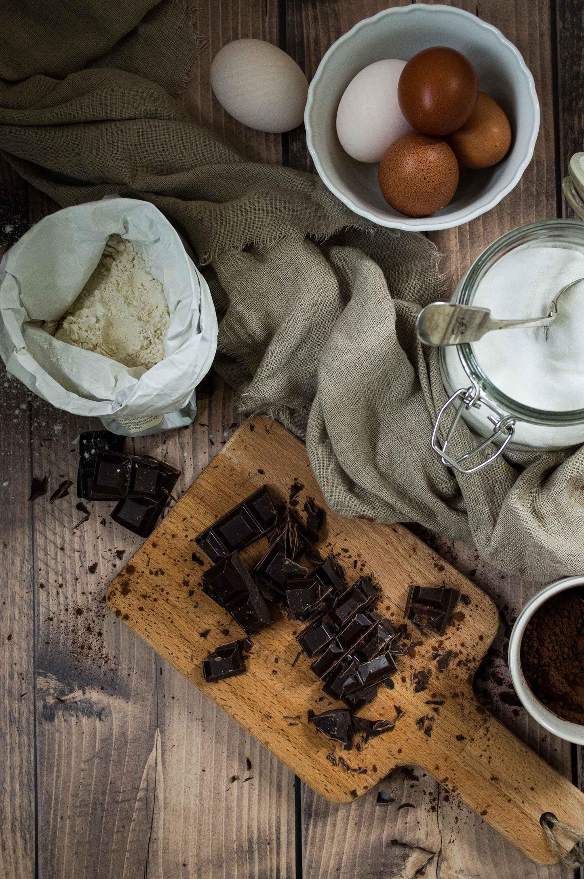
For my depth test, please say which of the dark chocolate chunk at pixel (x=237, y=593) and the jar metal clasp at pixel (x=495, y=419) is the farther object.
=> The dark chocolate chunk
